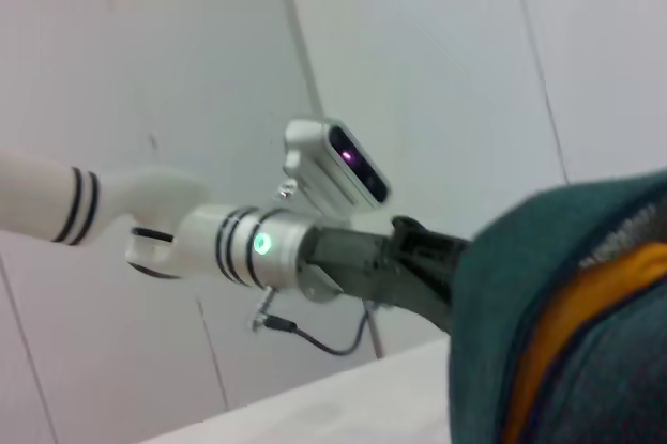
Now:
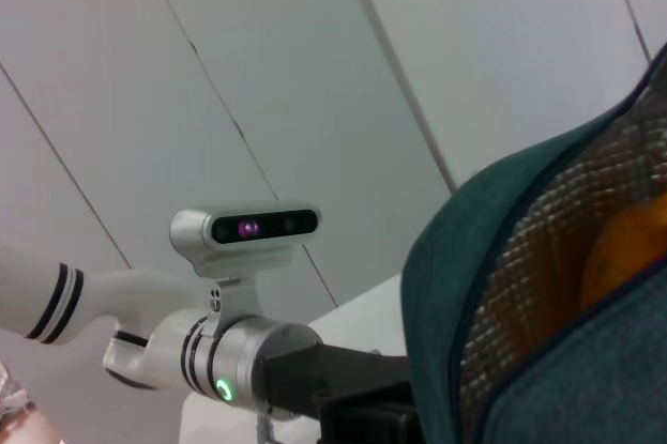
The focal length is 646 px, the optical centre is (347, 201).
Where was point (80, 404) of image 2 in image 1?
out of view
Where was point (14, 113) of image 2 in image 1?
out of view
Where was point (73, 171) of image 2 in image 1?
out of view
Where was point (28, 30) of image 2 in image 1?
out of view
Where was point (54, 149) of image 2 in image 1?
out of view
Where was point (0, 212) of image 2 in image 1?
out of view
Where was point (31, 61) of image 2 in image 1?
out of view
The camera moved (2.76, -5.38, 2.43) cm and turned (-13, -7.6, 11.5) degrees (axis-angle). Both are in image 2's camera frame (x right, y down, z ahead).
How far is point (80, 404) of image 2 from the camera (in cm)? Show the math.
Match in image 1: out of view, so can't triangulate
Depth by eye ≈ 149.9 cm
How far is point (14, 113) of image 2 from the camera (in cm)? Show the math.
Match in image 1: out of view, so can't triangulate
Depth by eye ≈ 134.0 cm
